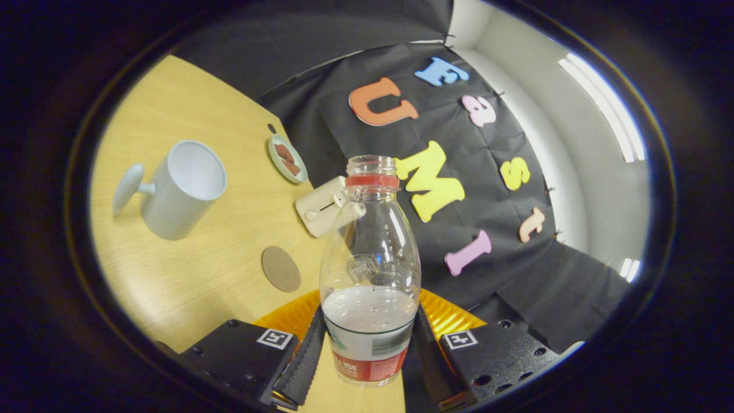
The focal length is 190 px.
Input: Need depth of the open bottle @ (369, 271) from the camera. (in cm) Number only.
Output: 9.1
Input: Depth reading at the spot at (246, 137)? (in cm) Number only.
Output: 42.3
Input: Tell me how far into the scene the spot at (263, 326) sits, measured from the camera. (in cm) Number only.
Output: 7.1
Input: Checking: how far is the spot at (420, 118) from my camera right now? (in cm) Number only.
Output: 85.5
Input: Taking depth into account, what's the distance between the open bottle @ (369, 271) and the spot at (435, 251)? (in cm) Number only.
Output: 87.8
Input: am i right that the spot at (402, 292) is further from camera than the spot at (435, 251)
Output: Nope.
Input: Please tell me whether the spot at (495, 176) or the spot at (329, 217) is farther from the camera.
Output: spot at (495, 176)
